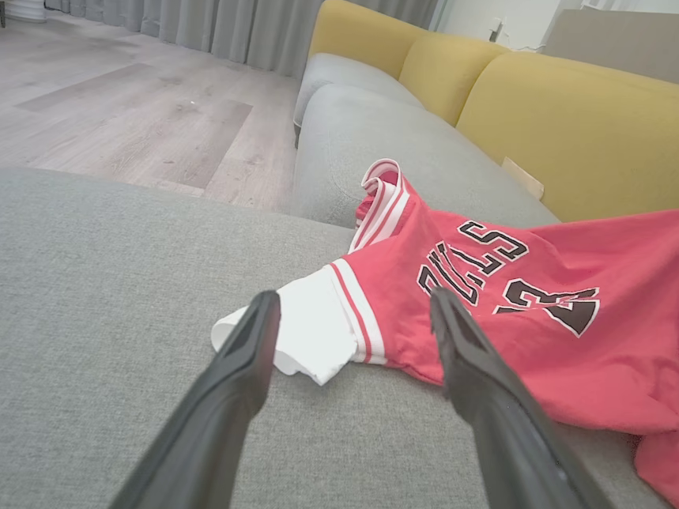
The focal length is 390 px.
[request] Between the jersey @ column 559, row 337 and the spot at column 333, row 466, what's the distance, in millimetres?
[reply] 198 millimeters
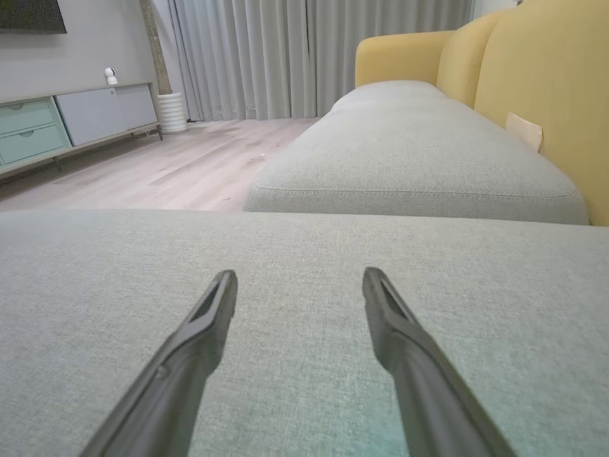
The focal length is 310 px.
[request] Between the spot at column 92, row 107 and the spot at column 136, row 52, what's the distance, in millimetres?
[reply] 1230 millimeters
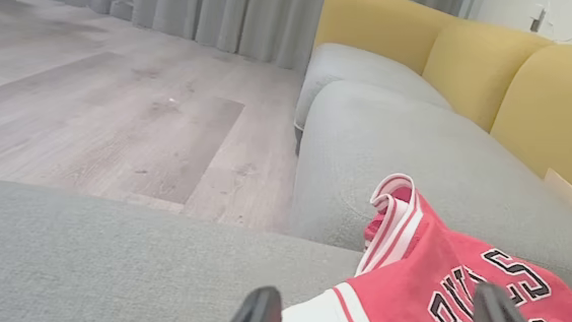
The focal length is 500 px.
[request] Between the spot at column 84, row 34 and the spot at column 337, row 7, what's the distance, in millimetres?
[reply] 1374 millimeters
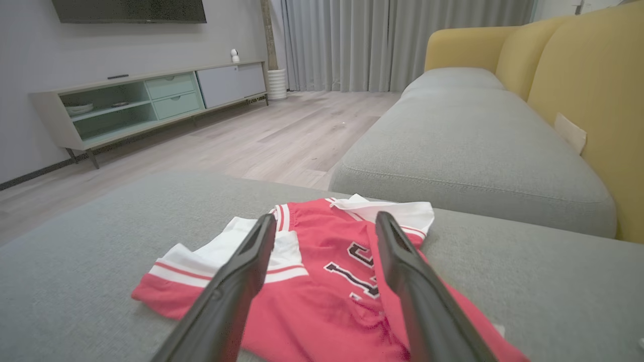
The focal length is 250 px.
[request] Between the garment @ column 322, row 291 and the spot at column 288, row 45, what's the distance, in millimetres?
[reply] 4251 millimeters
